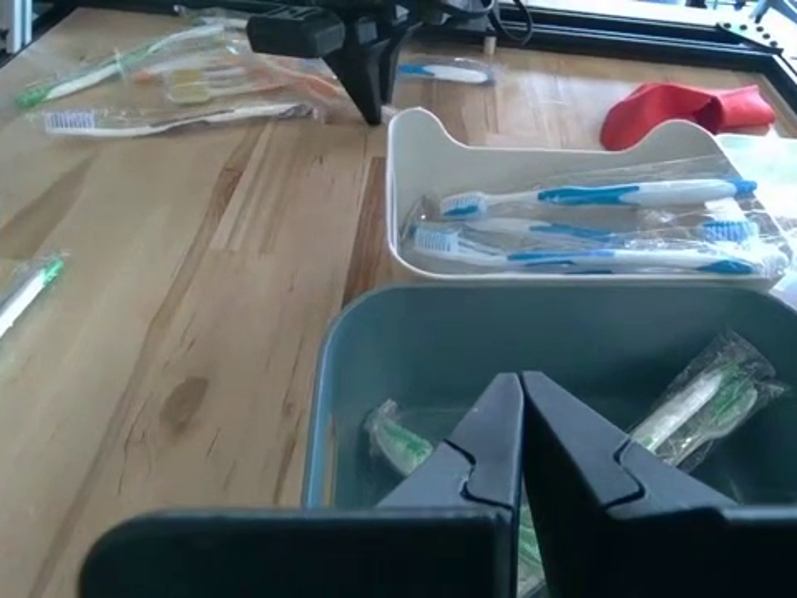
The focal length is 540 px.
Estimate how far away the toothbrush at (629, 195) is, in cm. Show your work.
Real span ≈ 17.8 cm
Edge pixels: (440, 205), (753, 189)
Span in pixels = √((753 − 440)² + (205 − 189)²) = 313 px
Distance from the camera = focal length × real span ÷ span in pixels = 540 × 17.8 ÷ 313 = 30.7 cm
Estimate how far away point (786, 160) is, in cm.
36.4
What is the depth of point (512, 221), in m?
0.327
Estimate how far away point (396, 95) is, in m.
0.473
